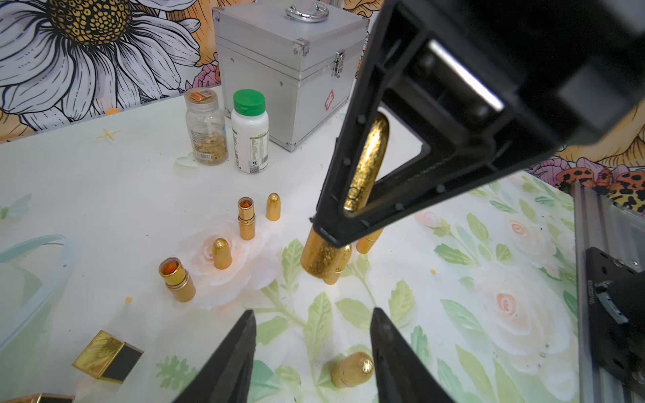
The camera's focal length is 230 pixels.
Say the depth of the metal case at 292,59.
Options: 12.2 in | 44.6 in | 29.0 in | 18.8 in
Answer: 12.2 in
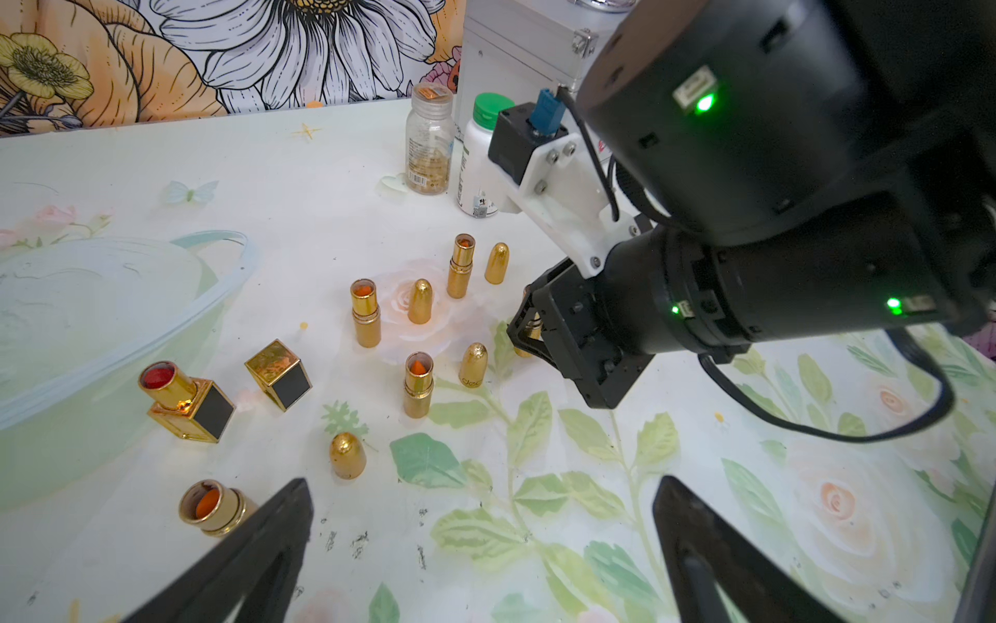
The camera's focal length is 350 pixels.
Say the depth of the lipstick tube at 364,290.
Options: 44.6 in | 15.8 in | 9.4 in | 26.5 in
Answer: 9.4 in
